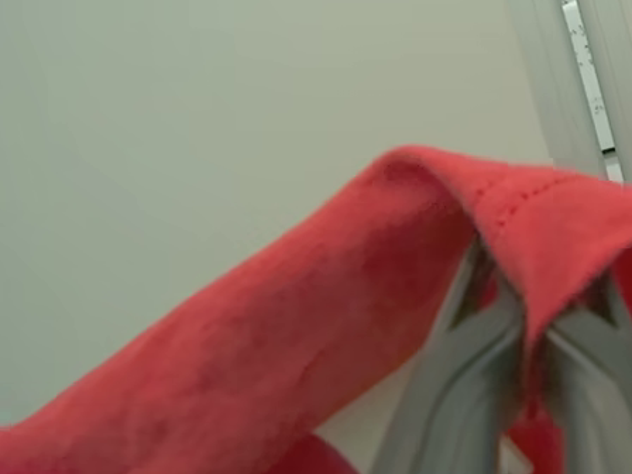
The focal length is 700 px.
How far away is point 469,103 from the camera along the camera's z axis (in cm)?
54.9

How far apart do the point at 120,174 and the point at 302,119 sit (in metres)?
0.219

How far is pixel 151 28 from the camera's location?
726mm

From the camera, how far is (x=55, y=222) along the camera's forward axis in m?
0.816

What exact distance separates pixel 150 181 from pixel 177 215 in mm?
47

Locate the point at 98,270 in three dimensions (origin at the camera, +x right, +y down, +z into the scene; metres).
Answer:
(-0.213, 0.031, 0.787)

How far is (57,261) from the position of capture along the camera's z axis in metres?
0.819

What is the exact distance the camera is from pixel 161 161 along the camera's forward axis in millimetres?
731

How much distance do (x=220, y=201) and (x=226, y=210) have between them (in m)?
0.011

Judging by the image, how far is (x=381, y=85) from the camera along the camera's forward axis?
0.592 metres

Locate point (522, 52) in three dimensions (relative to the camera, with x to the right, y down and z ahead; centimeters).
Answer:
(15.9, -14.5, 52.2)

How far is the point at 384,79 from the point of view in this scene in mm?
590

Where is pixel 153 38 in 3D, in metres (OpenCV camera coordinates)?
(-0.157, -0.196, 0.726)

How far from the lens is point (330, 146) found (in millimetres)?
625

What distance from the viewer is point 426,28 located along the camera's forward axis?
56.4 centimetres
